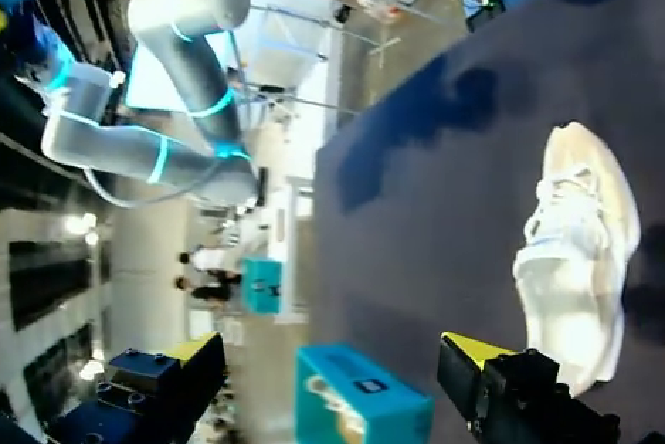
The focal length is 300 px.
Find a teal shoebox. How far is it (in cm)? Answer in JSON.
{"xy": [261, 274], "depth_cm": 155.6}
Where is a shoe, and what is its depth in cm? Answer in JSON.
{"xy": [583, 231], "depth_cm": 18.1}
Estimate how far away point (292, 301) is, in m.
1.583
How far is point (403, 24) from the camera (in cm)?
191.4
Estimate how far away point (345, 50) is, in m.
2.896
